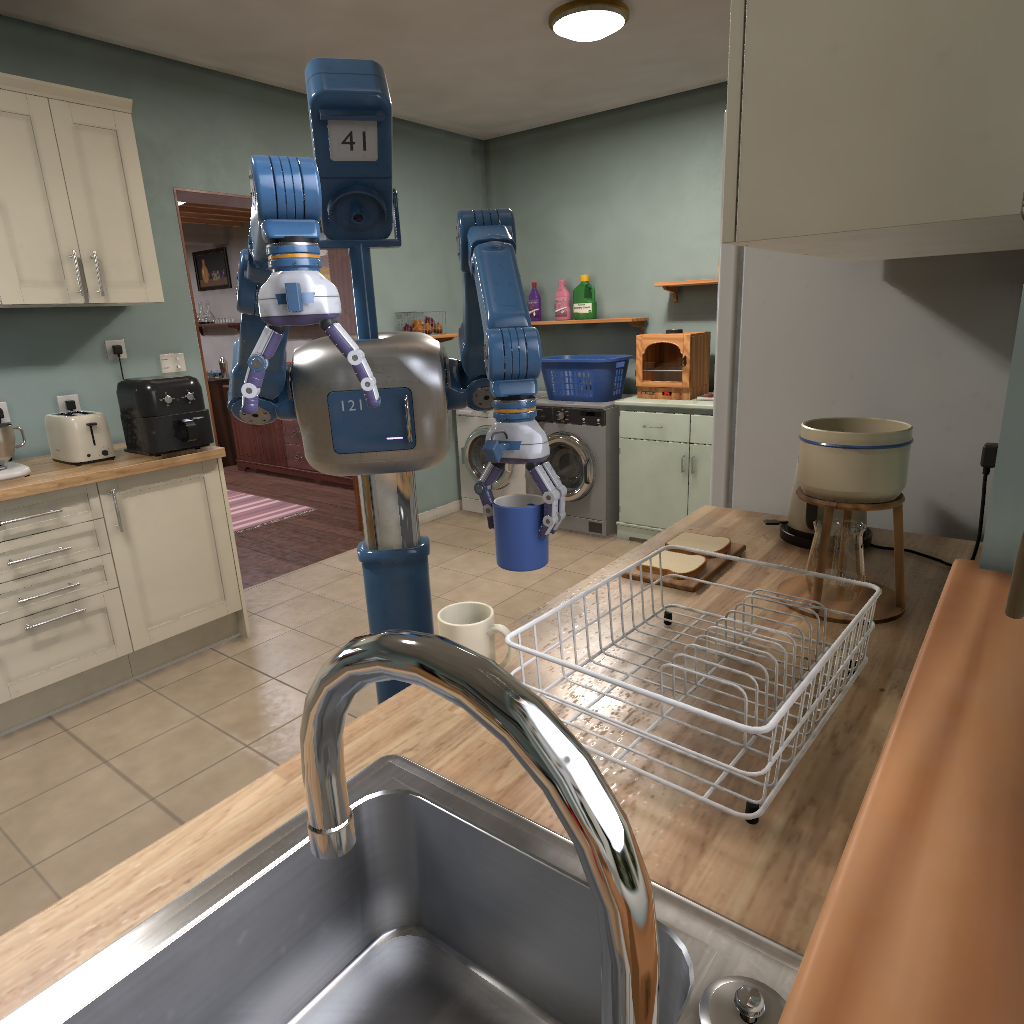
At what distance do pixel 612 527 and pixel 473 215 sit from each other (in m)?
3.445

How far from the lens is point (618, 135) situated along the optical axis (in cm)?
423.7

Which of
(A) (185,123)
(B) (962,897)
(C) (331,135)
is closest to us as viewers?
(B) (962,897)

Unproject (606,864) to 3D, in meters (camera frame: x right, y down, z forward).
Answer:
(0.035, 0.129, 0.249)

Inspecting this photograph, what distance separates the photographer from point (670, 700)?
666 mm

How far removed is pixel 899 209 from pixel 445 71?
337.0cm

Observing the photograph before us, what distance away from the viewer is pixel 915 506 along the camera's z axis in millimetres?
1554

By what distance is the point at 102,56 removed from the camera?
2.909m

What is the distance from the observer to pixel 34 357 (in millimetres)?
2861

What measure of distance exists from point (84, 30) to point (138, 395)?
155.1cm

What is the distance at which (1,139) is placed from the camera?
7.935 ft

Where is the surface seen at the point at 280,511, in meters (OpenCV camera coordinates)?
(-1.811, -0.004, 5.326)

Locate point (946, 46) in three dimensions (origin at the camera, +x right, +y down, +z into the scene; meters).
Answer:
(0.451, -0.483, 0.706)

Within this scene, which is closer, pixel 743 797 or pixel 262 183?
pixel 743 797

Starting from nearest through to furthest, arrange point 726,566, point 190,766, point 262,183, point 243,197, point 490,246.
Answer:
point 262,183, point 490,246, point 726,566, point 190,766, point 243,197

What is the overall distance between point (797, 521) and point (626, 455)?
2.747 meters

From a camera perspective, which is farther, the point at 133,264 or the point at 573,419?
the point at 573,419

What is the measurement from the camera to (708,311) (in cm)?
416.9

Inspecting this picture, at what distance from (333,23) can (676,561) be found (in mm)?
2829

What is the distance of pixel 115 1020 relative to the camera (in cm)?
54.1

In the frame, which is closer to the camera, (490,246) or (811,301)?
(490,246)

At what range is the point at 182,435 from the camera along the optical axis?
278.4 centimetres

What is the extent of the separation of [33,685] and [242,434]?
4.538 metres
